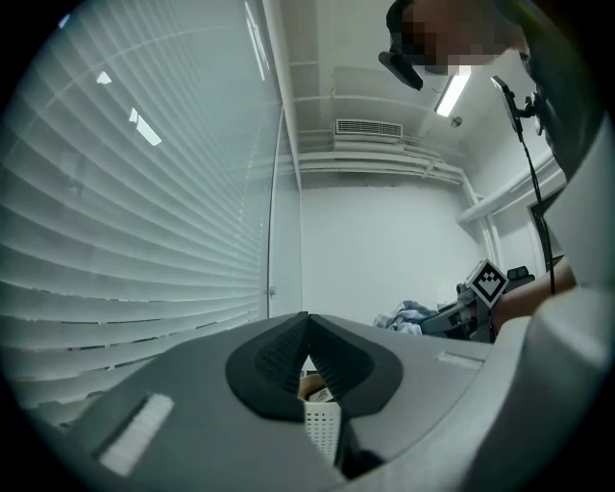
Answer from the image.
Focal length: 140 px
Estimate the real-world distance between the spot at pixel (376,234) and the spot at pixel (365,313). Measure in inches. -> 41.7 in
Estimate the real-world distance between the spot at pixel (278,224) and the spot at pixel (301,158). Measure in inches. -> 59.3 in
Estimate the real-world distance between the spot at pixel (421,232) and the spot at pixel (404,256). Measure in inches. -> 21.7 in
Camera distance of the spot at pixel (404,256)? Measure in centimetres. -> 180.6 cm
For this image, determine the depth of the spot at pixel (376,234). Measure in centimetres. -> 191.5 cm
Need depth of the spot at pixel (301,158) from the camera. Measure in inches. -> 70.0 in
